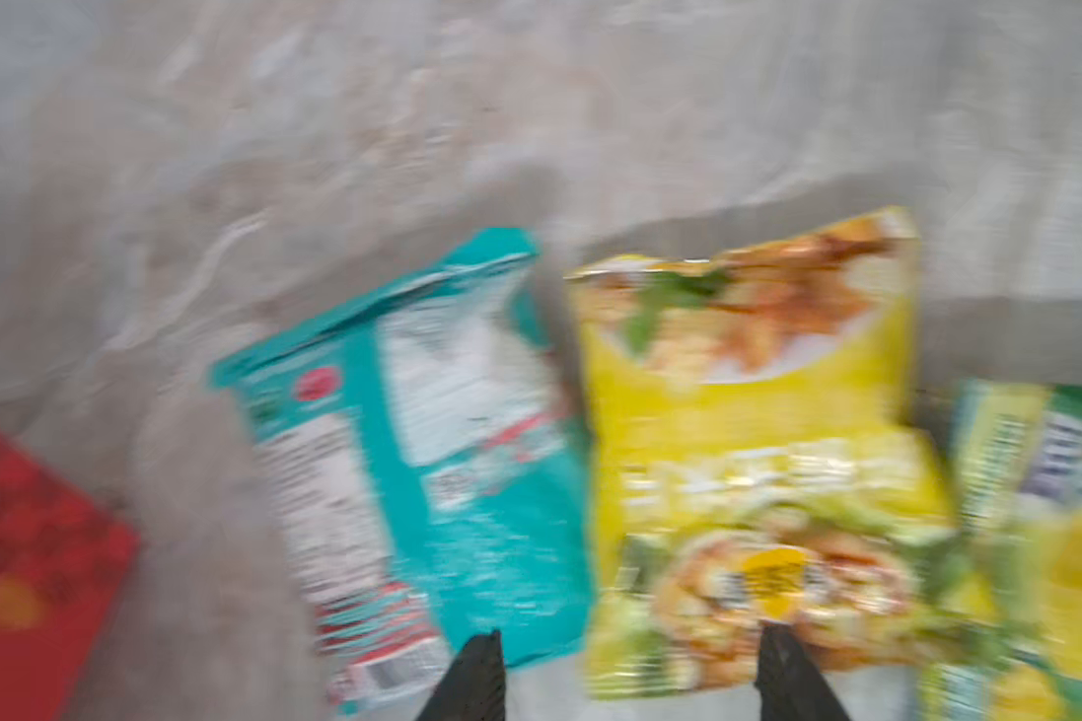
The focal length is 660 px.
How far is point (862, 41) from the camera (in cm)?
28.1
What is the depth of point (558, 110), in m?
0.29
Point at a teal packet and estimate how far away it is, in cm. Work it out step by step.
Position in the image: (432, 446)
Endpoints: (284, 529), (576, 423)
Span in pixels = √((576 - 284)² + (529 - 423)²) = 311 px
Actual span ≈ 11.5 cm
Distance from the camera = focal length · actual span / span in pixels = 660 · 11.5 / 311 = 24.4 cm
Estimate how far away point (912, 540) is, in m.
0.21
